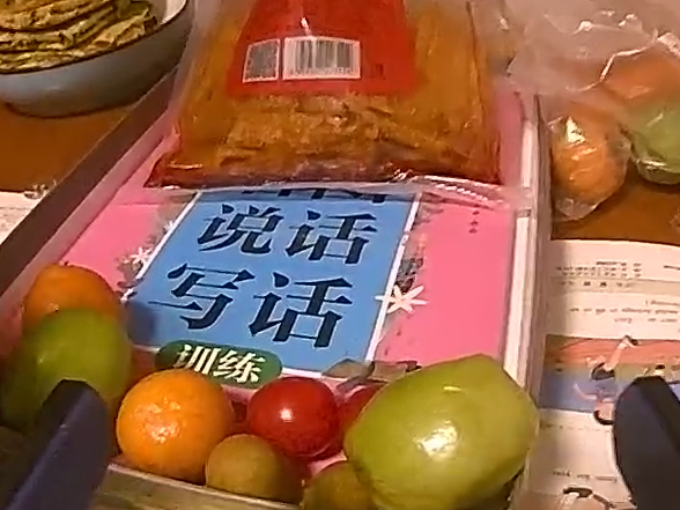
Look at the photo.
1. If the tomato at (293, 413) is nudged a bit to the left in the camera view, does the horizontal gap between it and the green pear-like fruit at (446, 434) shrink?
no
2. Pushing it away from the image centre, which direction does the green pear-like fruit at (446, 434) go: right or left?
right
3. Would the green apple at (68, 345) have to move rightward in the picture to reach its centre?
yes
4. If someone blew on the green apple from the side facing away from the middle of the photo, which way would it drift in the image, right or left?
right
